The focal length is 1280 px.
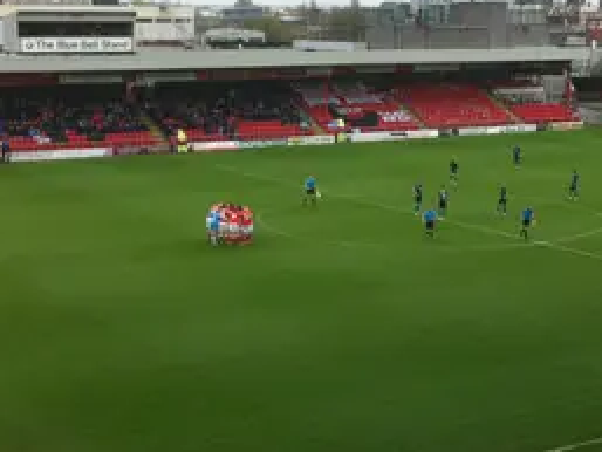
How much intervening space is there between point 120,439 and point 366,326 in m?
9.68

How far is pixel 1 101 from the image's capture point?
79.5 metres

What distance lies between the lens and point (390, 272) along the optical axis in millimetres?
39627

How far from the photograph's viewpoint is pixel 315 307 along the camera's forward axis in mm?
35004

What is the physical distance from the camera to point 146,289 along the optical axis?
124 ft

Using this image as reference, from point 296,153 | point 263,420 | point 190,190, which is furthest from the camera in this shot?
point 296,153

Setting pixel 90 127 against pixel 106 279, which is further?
pixel 90 127

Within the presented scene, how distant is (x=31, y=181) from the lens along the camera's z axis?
2497 inches

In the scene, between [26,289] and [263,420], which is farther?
[26,289]

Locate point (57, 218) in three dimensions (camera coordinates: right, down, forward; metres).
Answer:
(-9.39, -0.28, 51.37)

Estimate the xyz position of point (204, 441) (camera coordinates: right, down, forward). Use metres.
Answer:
(-1.76, 4.00, 24.23)

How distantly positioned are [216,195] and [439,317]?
25.0m

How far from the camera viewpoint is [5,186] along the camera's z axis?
61687 millimetres

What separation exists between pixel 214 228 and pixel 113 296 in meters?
8.43

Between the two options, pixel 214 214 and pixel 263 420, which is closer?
pixel 263 420

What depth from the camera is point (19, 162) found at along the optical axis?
71.4m

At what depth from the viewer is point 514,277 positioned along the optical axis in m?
38.3

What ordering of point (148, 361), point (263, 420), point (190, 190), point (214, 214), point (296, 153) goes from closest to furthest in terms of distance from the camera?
point (263, 420)
point (148, 361)
point (214, 214)
point (190, 190)
point (296, 153)

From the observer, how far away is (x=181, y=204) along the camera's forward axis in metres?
54.6

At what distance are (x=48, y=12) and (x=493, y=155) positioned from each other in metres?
28.4

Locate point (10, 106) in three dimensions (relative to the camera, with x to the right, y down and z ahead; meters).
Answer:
(-17.23, -7.16, 79.18)

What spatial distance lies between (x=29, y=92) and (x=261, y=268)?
44293mm

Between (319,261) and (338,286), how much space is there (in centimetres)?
412
